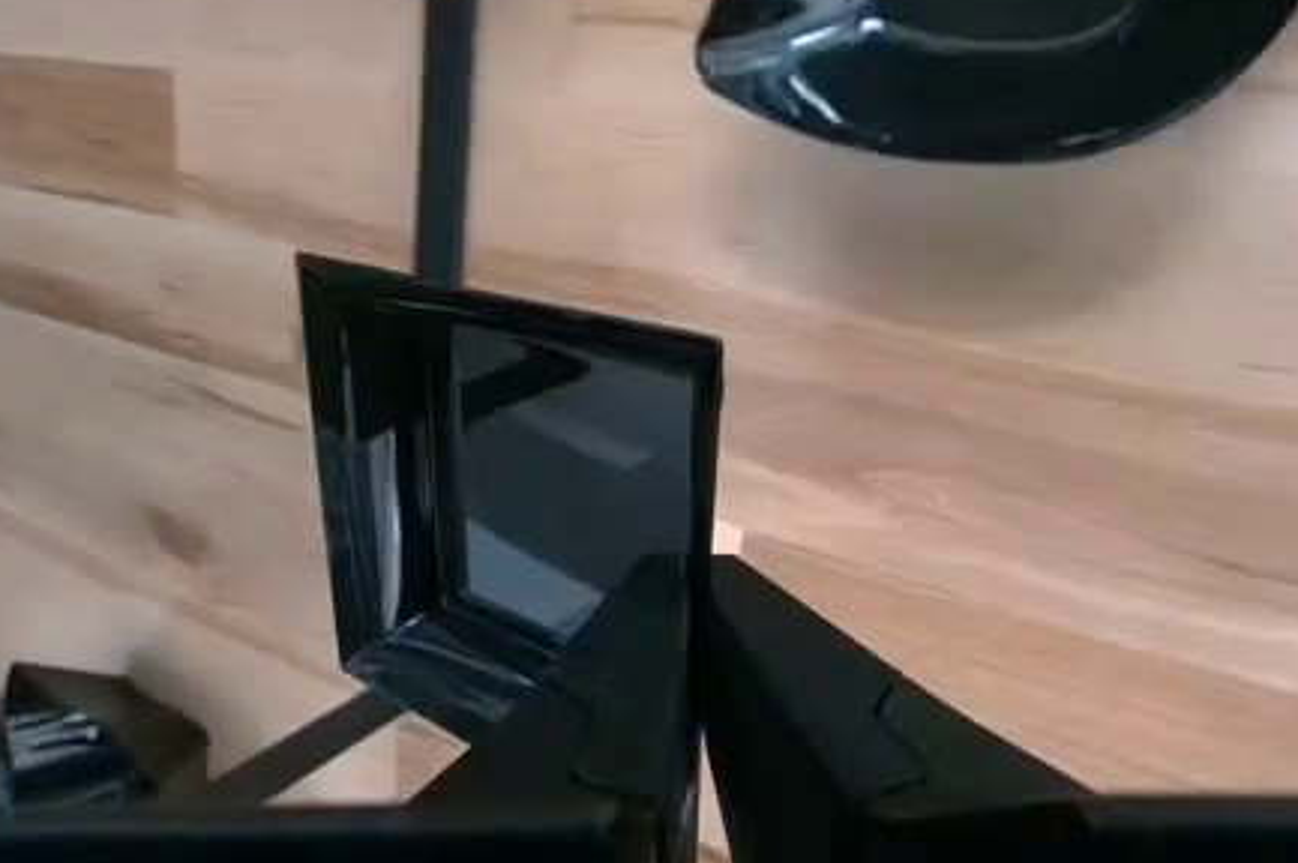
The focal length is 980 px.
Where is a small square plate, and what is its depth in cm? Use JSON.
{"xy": [517, 495], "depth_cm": 13.3}
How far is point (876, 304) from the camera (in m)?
0.195
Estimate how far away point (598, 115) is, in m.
0.218
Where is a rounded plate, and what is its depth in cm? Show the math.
Location: (1011, 7)
Edge pixels: (702, 23), (1287, 23)
Span in pixels = 1287 - 702 = 585 px
Physical span ≈ 8.9 cm
Depth = focal length * physical span / span in pixels = 980 * 8.9 / 585 = 14.9 cm
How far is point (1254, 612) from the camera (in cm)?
17.3
